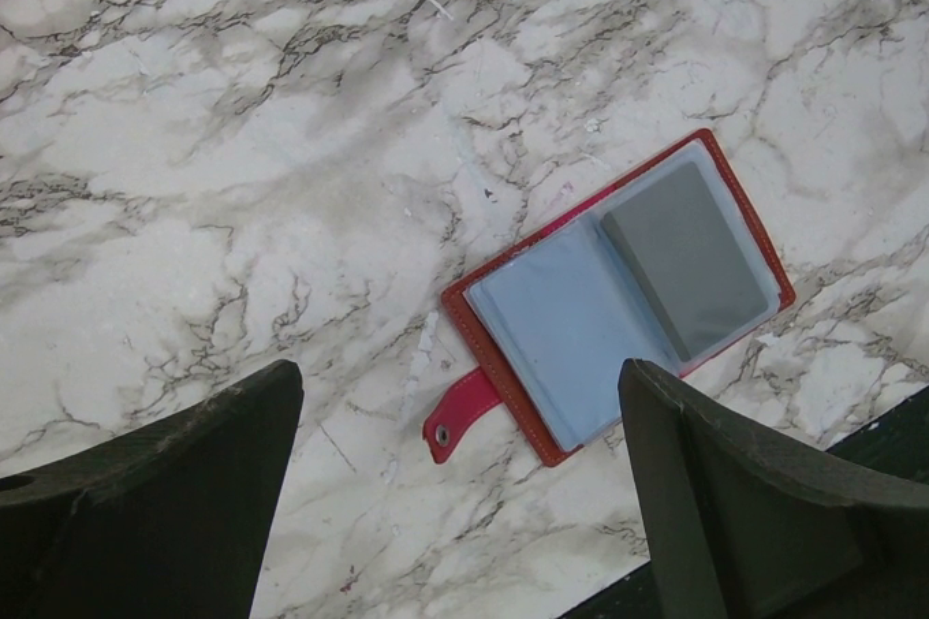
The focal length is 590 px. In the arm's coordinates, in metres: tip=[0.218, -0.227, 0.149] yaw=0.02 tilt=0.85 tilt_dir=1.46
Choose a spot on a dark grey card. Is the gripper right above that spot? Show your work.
Dark grey card: at (687, 256)
Going straight down, the gripper lands at: (432, 328)
Gap right in the image ≈ 0.125 m
Gap up in the image ≈ 0.034 m
Image right, in the arm's axes = (cos(yaw), sin(yaw)) = (cos(0.02), sin(0.02)) = (1.000, 0.020)
Image up, in the arm's axes = (-sin(yaw), cos(yaw)) = (-0.020, 1.000)
Move = gap right × image right + gap up × image up = 0.125 × (1.000, 0.020) + 0.034 × (-0.020, 1.000) = (0.124, 0.037) m
Goal = tip + move = (0.218, -0.227) + (0.124, 0.037) = (0.342, -0.190) m
Distance to move = √(0.124² + 0.037²) = 0.129 m
Lined up (within 0.02 m)? 0.129 ≥ 0.02, so no
